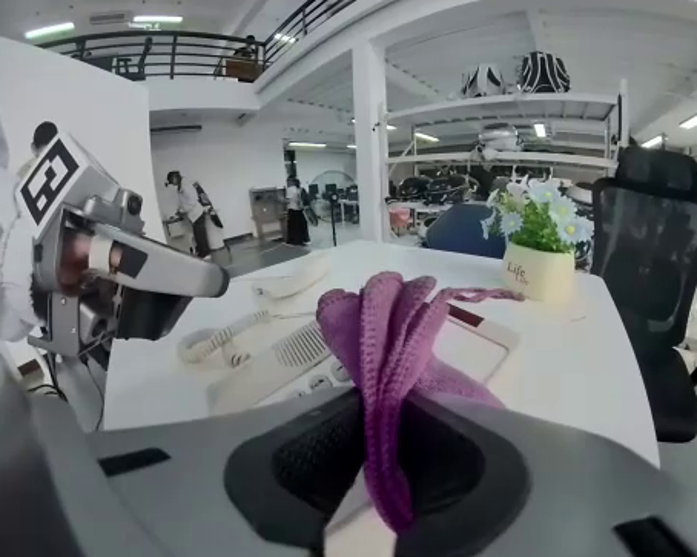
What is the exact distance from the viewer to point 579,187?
104.9 centimetres

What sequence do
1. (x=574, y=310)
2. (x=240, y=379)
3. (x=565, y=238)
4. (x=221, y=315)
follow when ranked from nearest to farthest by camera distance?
1. (x=240, y=379)
2. (x=565, y=238)
3. (x=574, y=310)
4. (x=221, y=315)

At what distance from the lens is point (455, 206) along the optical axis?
3.691 feet

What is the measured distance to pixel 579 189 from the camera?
1.044 meters

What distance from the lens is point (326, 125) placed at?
4.552 meters

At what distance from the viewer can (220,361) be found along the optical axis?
25.2 centimetres

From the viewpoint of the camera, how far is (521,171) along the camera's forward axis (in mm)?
4020

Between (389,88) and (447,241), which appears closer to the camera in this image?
(447,241)

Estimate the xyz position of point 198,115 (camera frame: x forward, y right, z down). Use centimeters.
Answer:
(321.7, -266.7, -272.9)

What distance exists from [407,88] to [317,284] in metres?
3.795

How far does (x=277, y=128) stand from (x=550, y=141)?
6134 mm

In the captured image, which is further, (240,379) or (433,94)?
(433,94)

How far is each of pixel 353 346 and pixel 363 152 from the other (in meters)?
2.333

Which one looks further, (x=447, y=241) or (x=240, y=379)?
(x=447, y=241)

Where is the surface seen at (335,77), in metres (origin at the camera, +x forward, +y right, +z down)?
(2.530, -0.264, -2.675)

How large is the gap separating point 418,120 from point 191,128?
148.79 inches

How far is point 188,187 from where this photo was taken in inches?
138.06

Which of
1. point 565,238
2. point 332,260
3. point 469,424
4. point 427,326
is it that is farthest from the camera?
point 332,260

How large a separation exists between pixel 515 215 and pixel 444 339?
25.0 cm

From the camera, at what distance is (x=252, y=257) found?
3.796 meters

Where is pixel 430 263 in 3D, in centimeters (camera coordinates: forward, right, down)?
(50.2, 18.5, -3.5)

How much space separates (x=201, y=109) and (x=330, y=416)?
4.431 m

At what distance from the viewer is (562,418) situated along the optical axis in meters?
0.122
